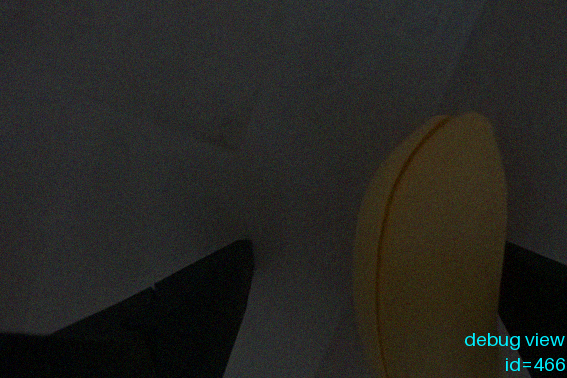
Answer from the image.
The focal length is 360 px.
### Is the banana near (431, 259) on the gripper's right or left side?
right

